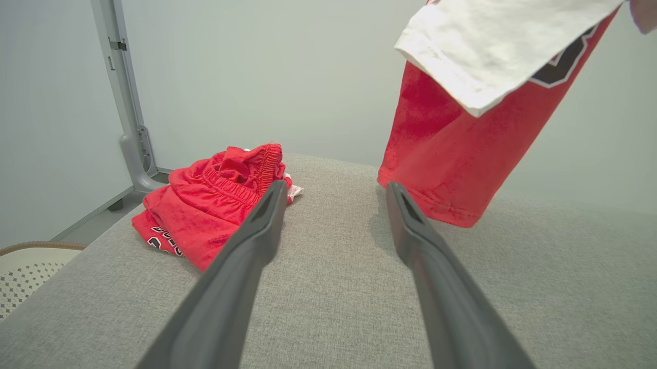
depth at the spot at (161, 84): 76.1cm
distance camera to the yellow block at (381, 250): No yellow block in this image
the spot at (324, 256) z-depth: 26.1cm
